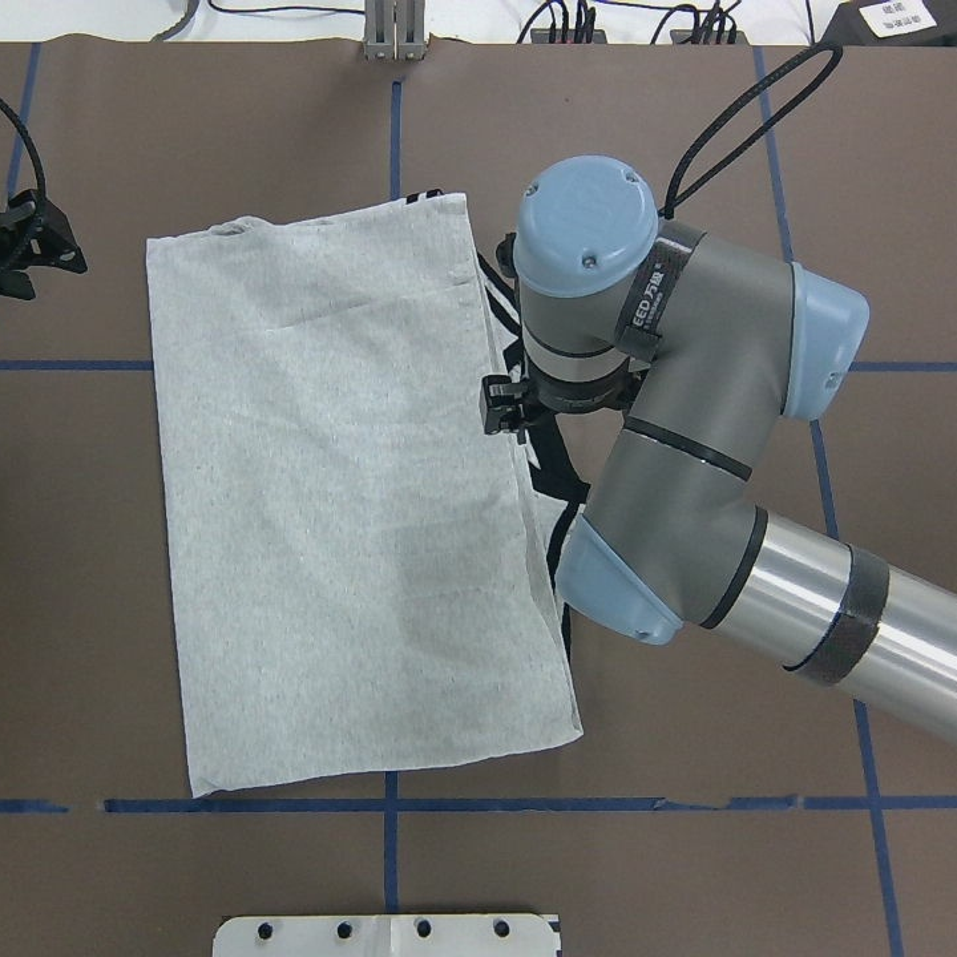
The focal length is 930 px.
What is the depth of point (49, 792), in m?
0.76
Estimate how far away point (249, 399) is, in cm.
88.3
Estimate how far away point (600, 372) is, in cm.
61.8
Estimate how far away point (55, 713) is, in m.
0.78
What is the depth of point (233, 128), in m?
0.99
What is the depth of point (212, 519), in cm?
83.2
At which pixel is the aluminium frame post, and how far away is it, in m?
(392, 29), 0.993 m
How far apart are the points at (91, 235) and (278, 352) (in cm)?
24.3
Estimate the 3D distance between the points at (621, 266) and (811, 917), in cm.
55.6
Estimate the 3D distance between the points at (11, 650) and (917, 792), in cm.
76.8
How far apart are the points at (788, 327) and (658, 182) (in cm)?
55.1
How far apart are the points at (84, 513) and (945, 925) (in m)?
0.79
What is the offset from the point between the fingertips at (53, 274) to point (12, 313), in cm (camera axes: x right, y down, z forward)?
-10.9, 0.0, 17.4
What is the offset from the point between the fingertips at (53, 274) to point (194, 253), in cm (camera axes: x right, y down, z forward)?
6.8, -6.2, 18.6
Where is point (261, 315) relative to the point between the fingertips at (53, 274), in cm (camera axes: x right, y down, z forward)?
13.7, 0.4, 16.7
